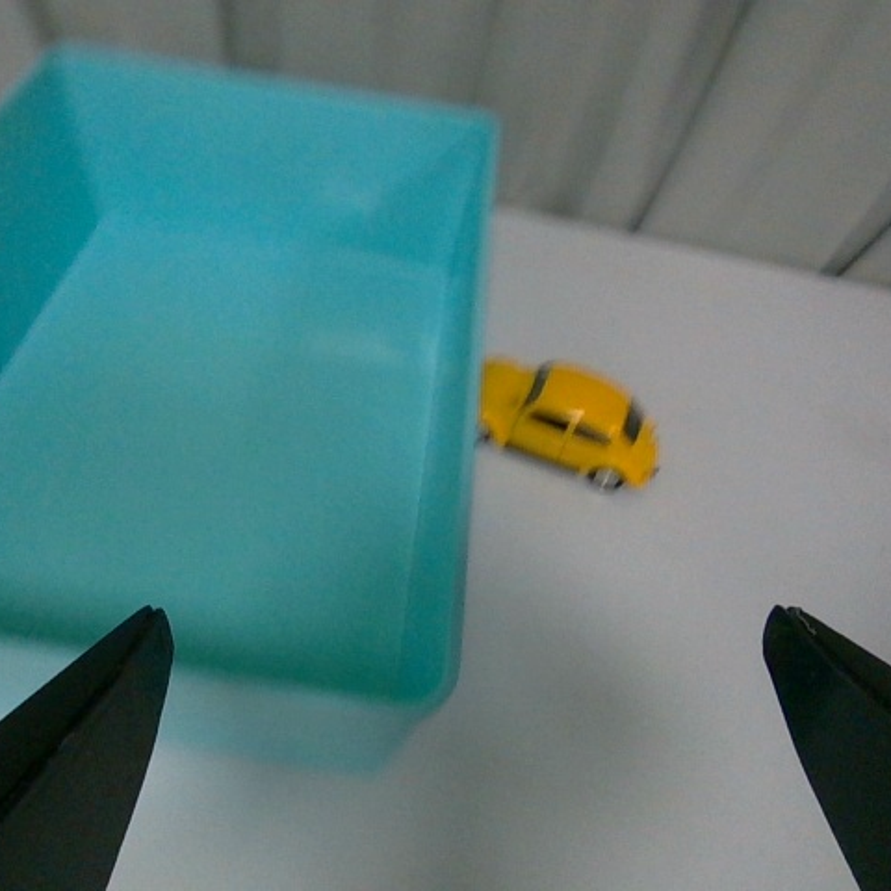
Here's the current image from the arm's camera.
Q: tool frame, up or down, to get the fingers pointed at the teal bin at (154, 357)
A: down
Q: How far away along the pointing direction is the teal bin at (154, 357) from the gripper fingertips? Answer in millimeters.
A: 290
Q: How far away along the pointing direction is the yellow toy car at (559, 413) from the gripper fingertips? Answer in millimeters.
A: 242
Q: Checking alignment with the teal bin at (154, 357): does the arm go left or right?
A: left
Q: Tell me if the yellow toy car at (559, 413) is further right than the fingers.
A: yes
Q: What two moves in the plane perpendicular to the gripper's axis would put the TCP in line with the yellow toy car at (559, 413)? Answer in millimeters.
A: right: 73, then down: 91
